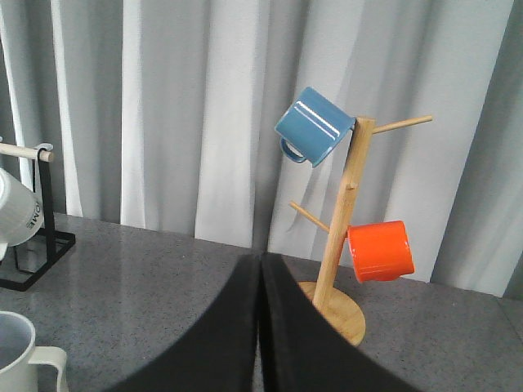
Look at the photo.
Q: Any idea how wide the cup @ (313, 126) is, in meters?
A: 0.066 m
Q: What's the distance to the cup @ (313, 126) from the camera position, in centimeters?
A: 44.1 cm
